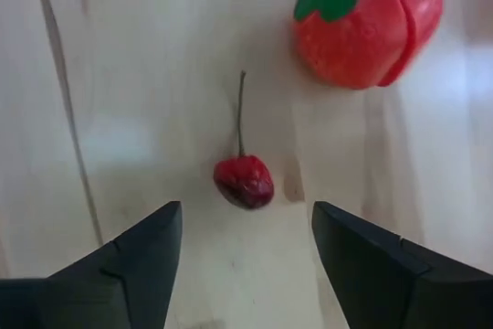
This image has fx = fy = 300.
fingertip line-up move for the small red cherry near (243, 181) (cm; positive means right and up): 0, 1
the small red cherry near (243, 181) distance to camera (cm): 11
